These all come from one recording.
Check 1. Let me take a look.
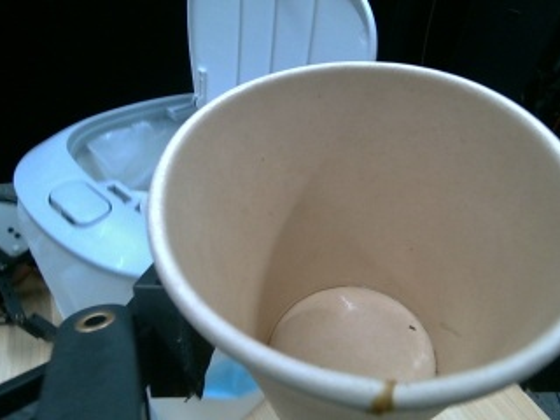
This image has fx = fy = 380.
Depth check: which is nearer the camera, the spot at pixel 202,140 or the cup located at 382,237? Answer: The spot at pixel 202,140
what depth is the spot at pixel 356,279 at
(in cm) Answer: 14.7 cm
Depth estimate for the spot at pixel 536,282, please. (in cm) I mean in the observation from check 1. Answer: 6.8 cm
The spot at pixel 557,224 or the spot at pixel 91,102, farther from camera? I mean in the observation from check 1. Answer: The spot at pixel 91,102
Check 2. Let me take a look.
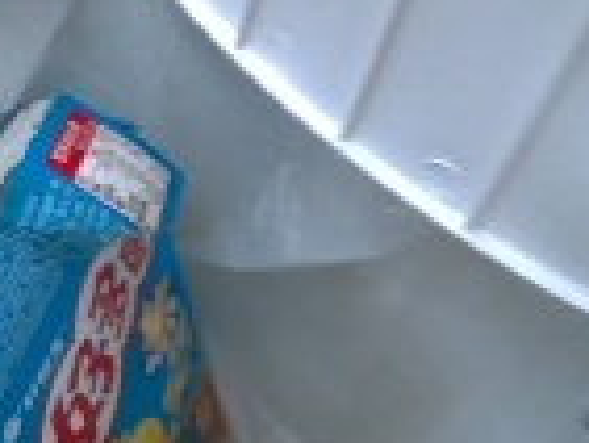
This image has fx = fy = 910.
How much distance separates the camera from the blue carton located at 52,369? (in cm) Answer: 19.8 cm
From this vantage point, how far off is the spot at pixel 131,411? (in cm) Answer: 22.6 cm
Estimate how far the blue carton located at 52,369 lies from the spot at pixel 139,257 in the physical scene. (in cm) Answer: 3.4 cm
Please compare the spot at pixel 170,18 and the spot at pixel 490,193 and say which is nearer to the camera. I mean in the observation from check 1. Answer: The spot at pixel 490,193
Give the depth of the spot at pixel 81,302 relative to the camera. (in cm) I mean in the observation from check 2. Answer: 20.3 cm
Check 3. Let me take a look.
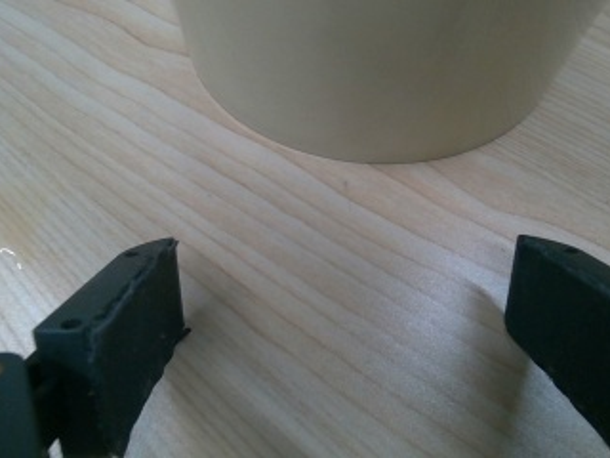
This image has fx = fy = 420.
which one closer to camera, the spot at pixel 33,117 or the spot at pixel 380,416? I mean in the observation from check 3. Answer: The spot at pixel 380,416
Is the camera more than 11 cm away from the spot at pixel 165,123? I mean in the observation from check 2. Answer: Yes
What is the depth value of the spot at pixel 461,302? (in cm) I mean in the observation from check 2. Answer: 23.2 cm
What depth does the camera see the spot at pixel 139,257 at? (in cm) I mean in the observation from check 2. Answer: 21.7 cm
